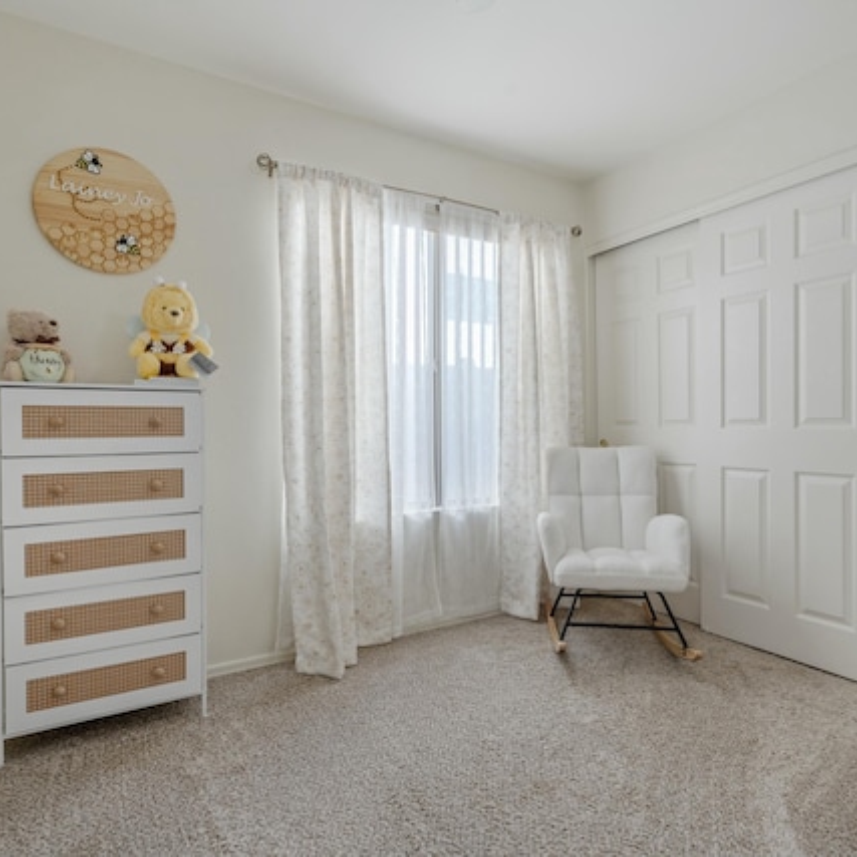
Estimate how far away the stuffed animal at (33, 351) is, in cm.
201.0
